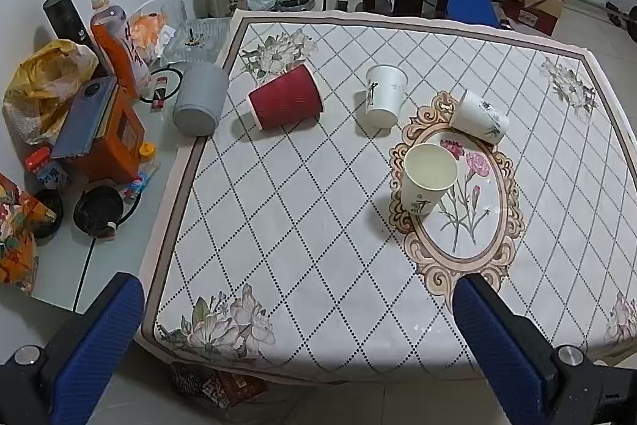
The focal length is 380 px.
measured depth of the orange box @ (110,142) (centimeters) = 51.4
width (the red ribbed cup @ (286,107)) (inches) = 4.2
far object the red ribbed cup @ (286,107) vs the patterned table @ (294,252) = red ribbed cup
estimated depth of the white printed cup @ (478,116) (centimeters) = 55.1
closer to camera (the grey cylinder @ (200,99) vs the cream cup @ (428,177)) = cream cup
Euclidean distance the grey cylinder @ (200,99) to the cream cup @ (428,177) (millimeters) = 366
